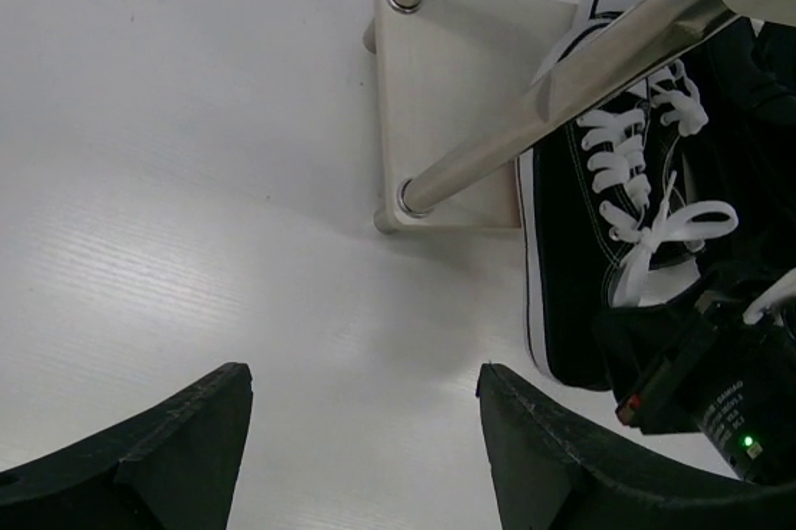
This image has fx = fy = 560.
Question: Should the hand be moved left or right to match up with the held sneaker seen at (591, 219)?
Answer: right

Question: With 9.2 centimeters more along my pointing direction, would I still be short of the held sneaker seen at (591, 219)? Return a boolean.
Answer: true

